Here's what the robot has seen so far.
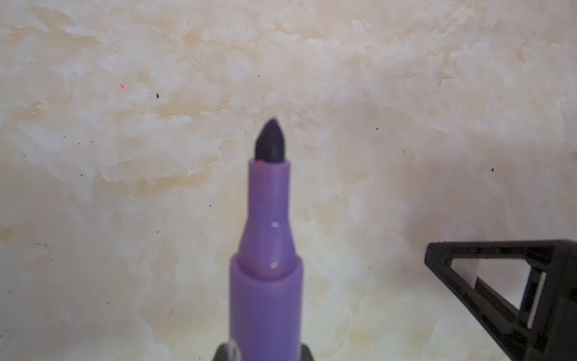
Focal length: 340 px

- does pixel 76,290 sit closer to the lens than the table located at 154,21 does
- Yes.
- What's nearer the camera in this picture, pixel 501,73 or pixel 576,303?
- Pixel 576,303.
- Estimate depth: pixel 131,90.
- Approximately 23.5 cm.
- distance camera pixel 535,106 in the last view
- Approximately 40.5 cm.
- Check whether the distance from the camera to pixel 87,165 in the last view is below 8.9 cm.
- No.
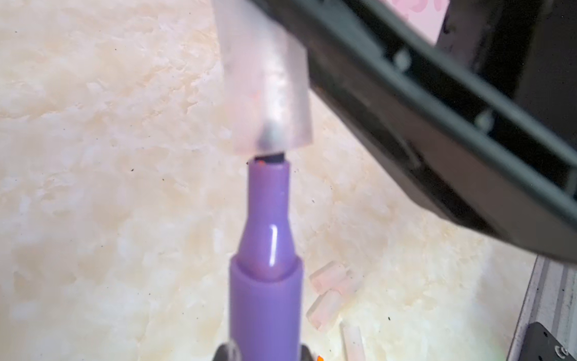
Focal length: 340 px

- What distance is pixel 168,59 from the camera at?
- Approximately 42.6 cm.
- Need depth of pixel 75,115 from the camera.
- Approximately 32.3 cm.
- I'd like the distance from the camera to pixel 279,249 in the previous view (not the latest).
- Approximately 6.6 cm.
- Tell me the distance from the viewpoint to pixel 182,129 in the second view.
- Approximately 37.7 cm.
